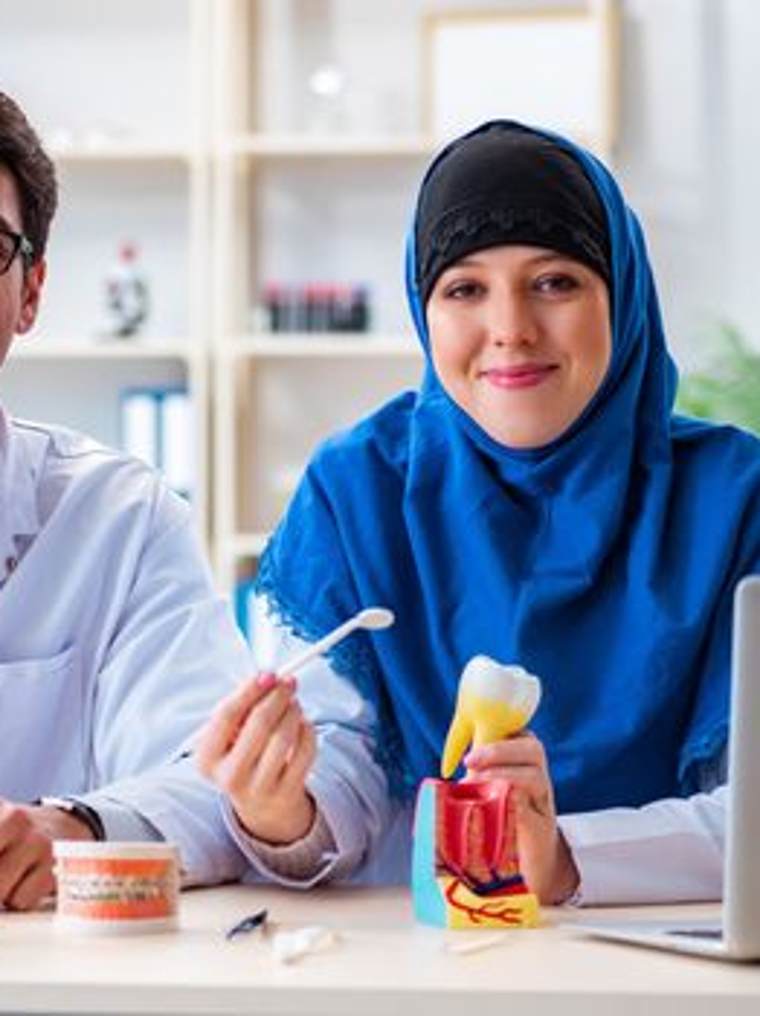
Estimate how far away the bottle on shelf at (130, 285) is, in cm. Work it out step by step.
Opposite edges: (121, 243), (133, 337)
Physical span ≈ 21.0 cm
Span in the image = √((133 − 121)² + (337 − 243)²) = 95 px
Focal length ≈ 2290 px
Distance from the camera = focal length × physical span ÷ span in the image = 2290 × 21.0 ÷ 95 = 506.2 cm
